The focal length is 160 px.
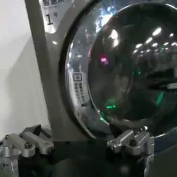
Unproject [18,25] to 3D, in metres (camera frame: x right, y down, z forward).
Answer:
(-0.585, -0.521, 1.259)

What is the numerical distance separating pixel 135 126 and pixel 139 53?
28.2 cm

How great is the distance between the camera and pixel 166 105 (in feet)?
2.216

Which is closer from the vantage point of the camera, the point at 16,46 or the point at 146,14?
the point at 146,14

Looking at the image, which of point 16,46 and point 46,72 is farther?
point 16,46

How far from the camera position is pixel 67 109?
0.524 metres

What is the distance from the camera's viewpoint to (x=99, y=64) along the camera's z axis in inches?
23.29

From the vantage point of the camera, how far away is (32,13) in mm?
483

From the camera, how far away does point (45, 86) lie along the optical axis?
50.9cm

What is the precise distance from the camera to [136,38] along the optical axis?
61.9 centimetres

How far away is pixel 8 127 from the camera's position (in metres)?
1.269

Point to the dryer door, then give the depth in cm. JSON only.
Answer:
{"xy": [141, 72], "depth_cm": 65.5}

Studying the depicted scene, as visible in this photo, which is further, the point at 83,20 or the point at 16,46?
the point at 16,46

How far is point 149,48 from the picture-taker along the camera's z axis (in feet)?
2.094

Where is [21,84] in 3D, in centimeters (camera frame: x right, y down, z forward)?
(-56.0, -3.5, 127.8)

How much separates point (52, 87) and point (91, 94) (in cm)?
12.9

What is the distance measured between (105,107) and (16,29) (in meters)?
1.076

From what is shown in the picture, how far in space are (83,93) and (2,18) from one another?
115.4 cm
